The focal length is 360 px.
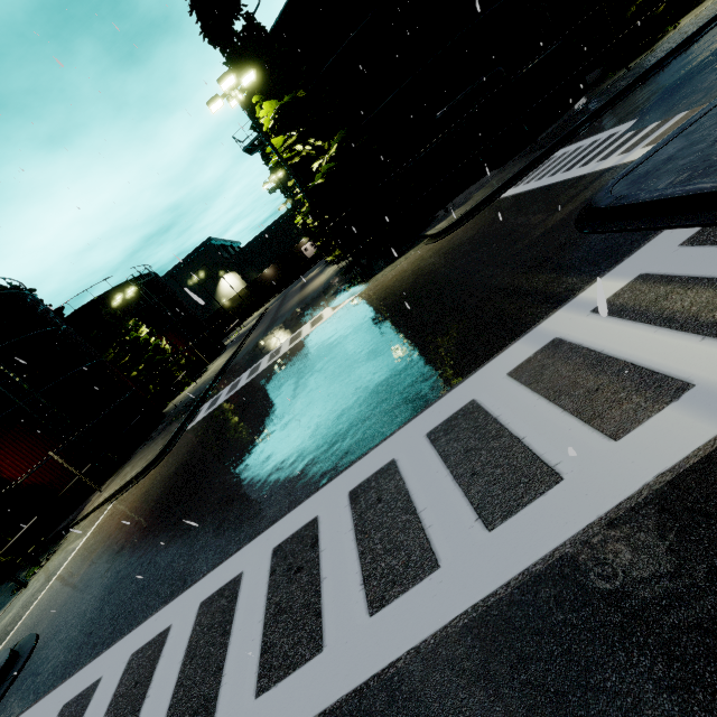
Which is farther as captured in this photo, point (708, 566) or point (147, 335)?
point (147, 335)

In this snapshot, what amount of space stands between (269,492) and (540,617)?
205 inches

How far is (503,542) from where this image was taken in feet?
10.3

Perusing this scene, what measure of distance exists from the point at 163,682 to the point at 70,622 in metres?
5.57

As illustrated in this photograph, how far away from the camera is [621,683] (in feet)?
6.77

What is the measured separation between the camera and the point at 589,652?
225 centimetres

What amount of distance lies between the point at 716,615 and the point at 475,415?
2.83m

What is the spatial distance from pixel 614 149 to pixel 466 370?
28.5ft

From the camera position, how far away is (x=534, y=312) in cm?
579

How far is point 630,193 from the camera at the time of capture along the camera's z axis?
6.32 m

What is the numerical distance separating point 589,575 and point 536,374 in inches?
98.8

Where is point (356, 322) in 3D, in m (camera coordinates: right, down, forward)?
(-0.06, -1.31, 12.86)

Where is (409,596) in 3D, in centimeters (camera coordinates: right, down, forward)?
(47, 220, 331)

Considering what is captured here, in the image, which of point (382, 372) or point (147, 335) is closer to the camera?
point (382, 372)

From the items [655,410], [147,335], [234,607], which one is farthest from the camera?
[147,335]

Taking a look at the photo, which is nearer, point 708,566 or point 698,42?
point 708,566

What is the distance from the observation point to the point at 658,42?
18078mm

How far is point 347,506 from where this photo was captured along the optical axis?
4.92m

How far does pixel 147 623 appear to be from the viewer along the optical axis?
19.3ft

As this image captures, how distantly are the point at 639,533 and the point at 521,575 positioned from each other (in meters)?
0.90

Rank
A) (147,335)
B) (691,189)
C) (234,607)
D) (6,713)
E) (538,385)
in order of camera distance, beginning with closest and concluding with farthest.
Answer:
(538,385), (234,607), (691,189), (6,713), (147,335)

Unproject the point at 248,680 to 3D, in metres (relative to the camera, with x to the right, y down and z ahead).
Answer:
(-1.15, 3.35, 3.72)

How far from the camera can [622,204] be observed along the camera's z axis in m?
6.15
